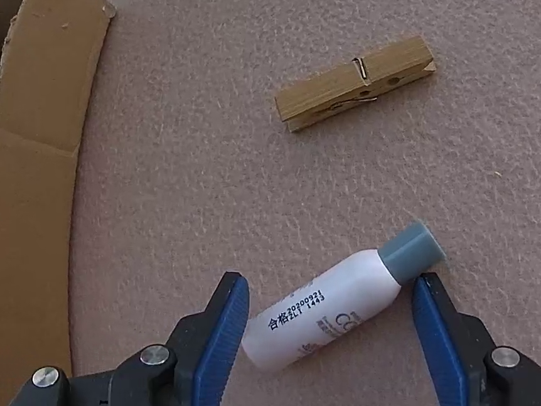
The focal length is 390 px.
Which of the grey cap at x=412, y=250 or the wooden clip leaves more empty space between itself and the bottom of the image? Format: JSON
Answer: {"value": "the wooden clip"}
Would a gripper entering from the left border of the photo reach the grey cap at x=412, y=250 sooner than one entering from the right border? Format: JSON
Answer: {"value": "no"}
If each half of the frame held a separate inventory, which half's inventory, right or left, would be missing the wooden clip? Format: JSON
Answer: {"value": "left"}
